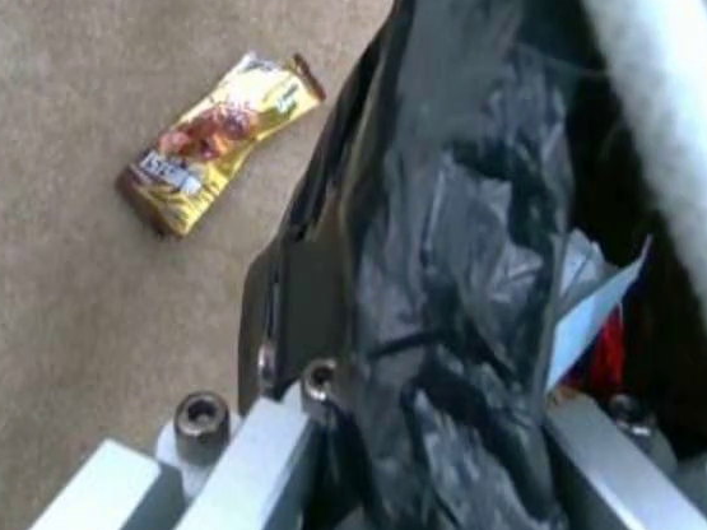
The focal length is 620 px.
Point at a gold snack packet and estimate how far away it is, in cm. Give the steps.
Pixel: (172, 182)
Edges: (142, 214), (301, 58)
Size in the image = √((301 − 142)² + (214 − 58)²) = 223 px
True size ≈ 19.3 cm
Depth = focal length × true size ÷ size in the image = 620 × 19.3 ÷ 223 = 53.7 cm
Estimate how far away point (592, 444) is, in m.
0.081
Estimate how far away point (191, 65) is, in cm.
60.5
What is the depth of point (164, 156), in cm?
55.7
